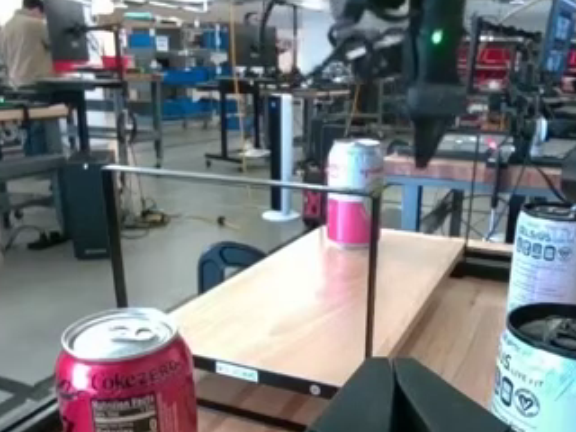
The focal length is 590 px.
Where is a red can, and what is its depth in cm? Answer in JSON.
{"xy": [126, 396], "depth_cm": 26.4}
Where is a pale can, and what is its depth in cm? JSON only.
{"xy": [575, 359], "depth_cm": 20.6}
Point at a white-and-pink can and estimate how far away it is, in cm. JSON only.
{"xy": [346, 222], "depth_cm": 70.0}
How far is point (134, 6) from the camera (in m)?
4.45
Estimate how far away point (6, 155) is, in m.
3.65
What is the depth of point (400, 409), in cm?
8.7
